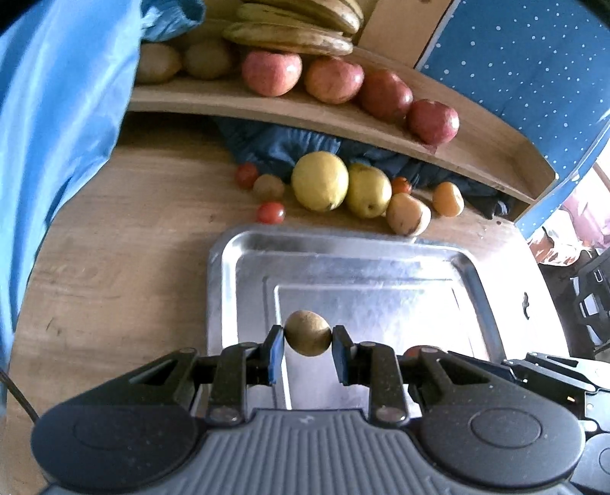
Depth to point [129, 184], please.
The camera is 23.7 cm from point [129, 184].
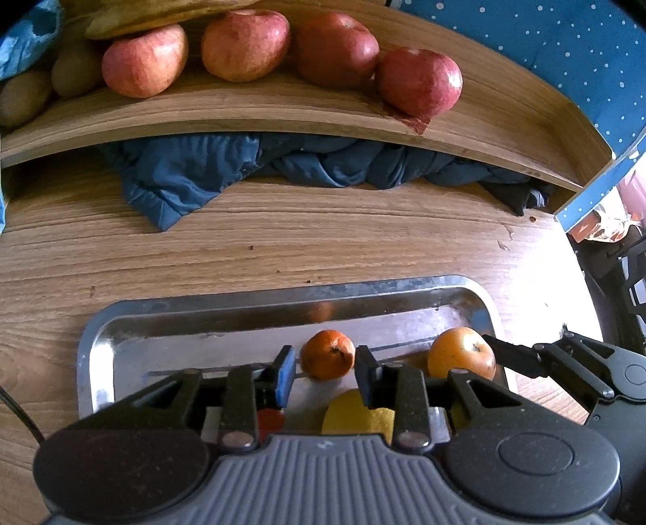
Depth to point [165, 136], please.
The camera is 17.0 cm from point [165, 136].
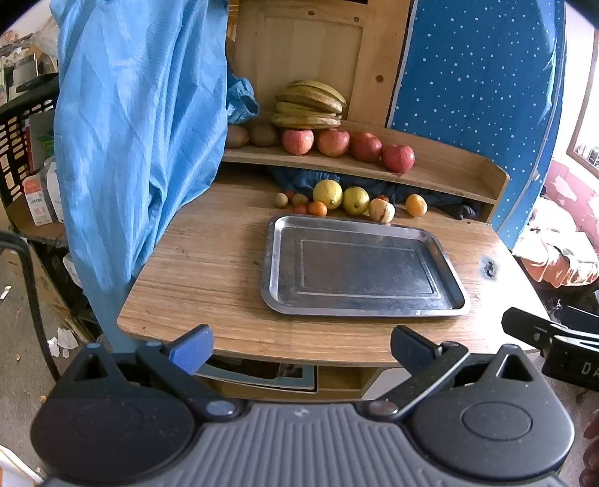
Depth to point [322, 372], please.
The camera is 40.4 cm from point [322, 372].
